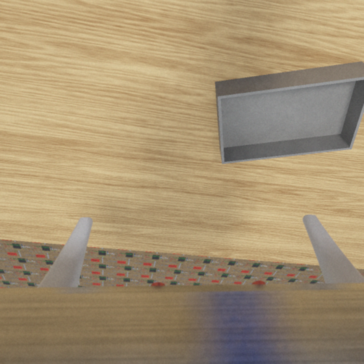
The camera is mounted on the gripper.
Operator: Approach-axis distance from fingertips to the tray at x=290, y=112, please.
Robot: Approx. 122 mm.
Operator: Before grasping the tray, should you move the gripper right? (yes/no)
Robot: Yes.
